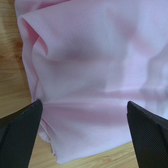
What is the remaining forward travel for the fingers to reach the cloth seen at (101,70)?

The cloth seen at (101,70): 2.8 centimetres.

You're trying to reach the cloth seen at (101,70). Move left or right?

Right!

